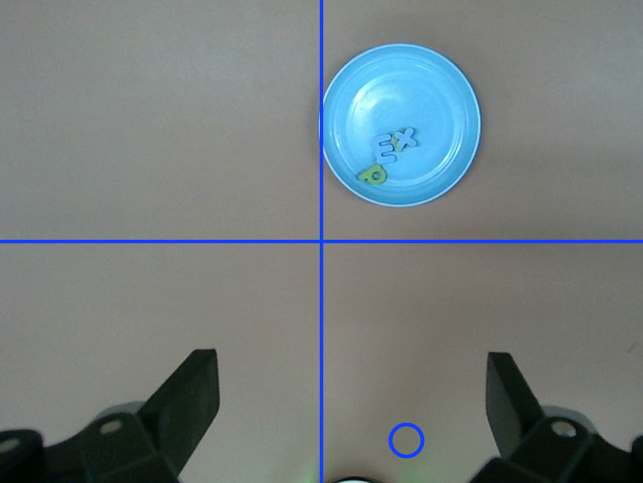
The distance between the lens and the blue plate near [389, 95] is 22.7 inches.
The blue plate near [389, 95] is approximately 8.0 inches in width.
